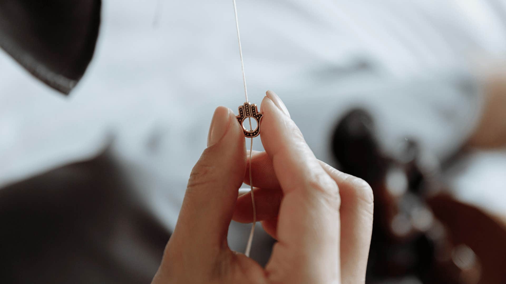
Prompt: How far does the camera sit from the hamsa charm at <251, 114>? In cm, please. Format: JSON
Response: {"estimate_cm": 14.7}

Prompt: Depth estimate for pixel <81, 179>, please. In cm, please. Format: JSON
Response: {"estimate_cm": 20.4}

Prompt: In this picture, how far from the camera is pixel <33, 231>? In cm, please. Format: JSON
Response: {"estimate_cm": 19.1}

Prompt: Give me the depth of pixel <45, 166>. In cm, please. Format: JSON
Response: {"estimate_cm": 20.1}

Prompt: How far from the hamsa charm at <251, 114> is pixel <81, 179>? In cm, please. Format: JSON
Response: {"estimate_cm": 10.0}

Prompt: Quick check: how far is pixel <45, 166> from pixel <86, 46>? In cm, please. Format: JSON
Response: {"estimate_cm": 5.8}

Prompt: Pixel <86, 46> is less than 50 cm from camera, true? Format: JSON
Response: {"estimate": true}

